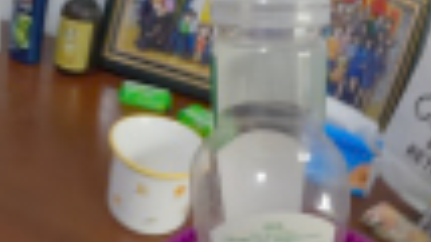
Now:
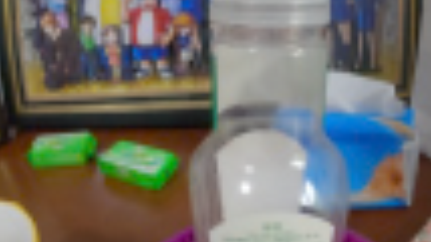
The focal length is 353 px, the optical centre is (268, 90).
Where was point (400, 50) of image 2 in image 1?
[381, 107]
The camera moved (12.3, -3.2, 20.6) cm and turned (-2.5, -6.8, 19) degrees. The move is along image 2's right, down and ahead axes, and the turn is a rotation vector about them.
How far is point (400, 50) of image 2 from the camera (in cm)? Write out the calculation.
Same point in image 1: (381, 107)
Lens distortion: too large to triangulate
Depth by eye ≈ 45.1 cm
